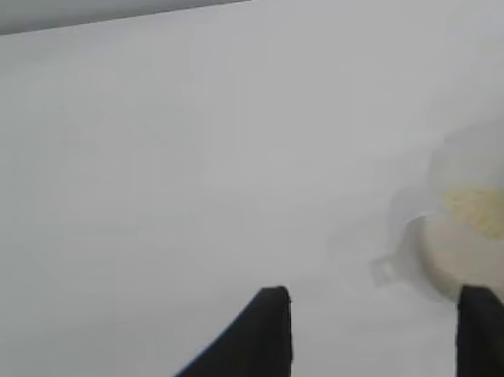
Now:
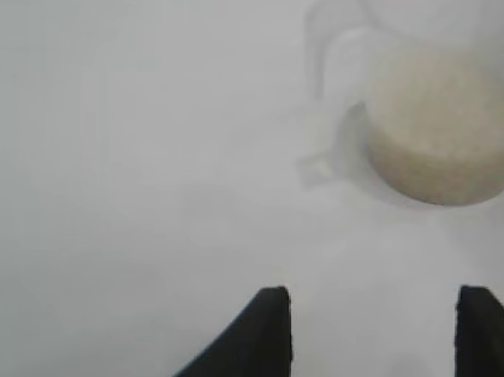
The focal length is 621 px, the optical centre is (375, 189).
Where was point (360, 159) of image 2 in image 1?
[413, 263]
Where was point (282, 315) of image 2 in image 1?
on the gripper
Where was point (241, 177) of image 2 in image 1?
[330, 273]
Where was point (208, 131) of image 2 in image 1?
[305, 232]
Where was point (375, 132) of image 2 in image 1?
[428, 255]
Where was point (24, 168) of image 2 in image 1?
[181, 257]
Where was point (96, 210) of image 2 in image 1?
[233, 295]
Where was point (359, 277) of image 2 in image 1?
[411, 359]
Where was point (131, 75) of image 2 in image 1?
[248, 178]
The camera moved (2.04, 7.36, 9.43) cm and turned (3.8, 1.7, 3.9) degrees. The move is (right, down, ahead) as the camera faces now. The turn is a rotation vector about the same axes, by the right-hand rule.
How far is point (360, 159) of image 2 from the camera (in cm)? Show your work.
In image 1: (413, 263)
Lens distortion: small
With the camera's turn undone = (413, 263) rotated by (-3.8, -1.7, -3.9) degrees = (401, 303)
Disparity in y = 303 - 159 = 144 px
Pixels from centre = 303 - 189 = 114 px
Depth = (focal length · move down - pixels from centre · move ahead) / disparity = (621 · 7.36 - 114 · 9.43) / 144 = (4570.56 - 1075.02) / 144 = 3495.54 / 144 = 24.3 cm
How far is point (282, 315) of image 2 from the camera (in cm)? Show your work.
In image 1: it moves with the camera, so can't triangulate
Depth by eye ≈ 11.0 cm
